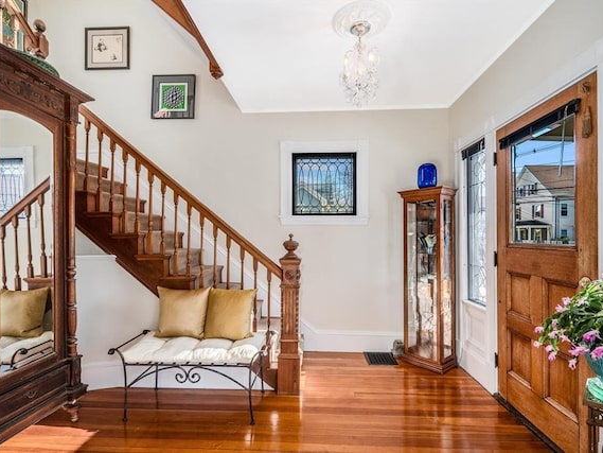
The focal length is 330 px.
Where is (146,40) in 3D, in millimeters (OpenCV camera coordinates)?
(-1732, -2078, 3670)

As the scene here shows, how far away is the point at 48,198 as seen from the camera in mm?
1682

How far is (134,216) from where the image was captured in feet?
9.45

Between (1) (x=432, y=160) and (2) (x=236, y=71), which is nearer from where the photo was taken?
(2) (x=236, y=71)

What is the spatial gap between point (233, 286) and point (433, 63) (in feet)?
8.83

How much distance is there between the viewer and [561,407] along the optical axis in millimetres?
1901

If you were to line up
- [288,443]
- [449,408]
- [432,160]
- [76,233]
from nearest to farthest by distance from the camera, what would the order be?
[288,443] < [449,408] < [76,233] < [432,160]

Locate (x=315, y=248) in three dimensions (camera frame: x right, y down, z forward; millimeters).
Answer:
(151, 243, 3566)

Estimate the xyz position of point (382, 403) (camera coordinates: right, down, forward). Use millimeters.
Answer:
(608, 1333, 2464)

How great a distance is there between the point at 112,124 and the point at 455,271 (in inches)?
157

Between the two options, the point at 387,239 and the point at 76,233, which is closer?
the point at 76,233

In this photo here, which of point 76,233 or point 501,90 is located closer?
point 501,90

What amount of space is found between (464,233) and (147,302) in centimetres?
293

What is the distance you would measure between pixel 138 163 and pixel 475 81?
304 cm

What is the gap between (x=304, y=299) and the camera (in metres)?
3.57

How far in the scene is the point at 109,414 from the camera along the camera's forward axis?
2.35 m

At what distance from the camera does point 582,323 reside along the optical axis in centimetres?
114

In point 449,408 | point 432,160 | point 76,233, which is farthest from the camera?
point 432,160

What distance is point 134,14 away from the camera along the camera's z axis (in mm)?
3664

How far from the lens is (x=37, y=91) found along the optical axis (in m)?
1.56

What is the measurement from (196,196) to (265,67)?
1621 millimetres

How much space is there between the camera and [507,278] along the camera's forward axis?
2413 mm

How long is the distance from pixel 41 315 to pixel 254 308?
1.45 meters
